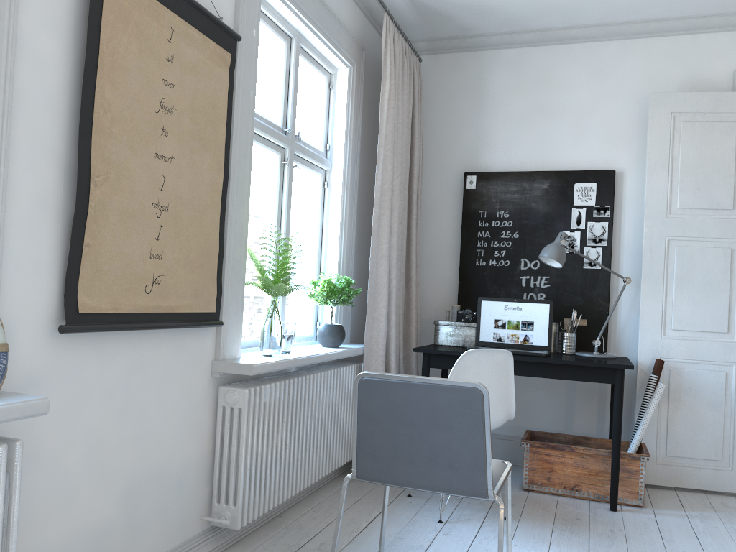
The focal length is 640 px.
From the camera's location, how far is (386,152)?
12.1ft

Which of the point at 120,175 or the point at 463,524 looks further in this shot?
the point at 463,524

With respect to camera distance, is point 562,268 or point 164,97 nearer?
point 164,97

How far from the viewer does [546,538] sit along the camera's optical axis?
9.30 feet

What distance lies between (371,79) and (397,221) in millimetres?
997

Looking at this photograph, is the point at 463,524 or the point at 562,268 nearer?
the point at 463,524

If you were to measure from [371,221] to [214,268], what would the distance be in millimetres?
1900

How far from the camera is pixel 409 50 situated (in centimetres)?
407

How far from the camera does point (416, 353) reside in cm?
408

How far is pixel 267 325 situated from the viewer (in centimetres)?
274

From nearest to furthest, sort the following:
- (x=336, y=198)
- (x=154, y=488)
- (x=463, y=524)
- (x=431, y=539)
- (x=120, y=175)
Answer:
(x=120, y=175)
(x=154, y=488)
(x=431, y=539)
(x=463, y=524)
(x=336, y=198)

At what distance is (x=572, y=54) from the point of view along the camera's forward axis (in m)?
4.13

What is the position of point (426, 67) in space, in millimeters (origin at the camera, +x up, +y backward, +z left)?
(1536, -4455, -409)

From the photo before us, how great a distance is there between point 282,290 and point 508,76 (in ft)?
8.03

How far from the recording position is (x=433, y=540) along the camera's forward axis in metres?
2.74

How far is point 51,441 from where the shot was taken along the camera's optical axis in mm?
1751

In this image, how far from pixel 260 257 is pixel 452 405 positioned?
1.47 m

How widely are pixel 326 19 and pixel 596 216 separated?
202cm

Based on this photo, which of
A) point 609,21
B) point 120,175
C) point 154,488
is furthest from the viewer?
point 609,21

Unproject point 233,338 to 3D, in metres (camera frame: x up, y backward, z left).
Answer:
(-0.21, -2.59, 0.54)

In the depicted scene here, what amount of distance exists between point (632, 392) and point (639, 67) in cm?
203

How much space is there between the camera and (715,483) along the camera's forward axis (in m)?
3.68

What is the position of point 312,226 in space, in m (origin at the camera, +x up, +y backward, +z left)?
(0.35, -3.60, 0.31)
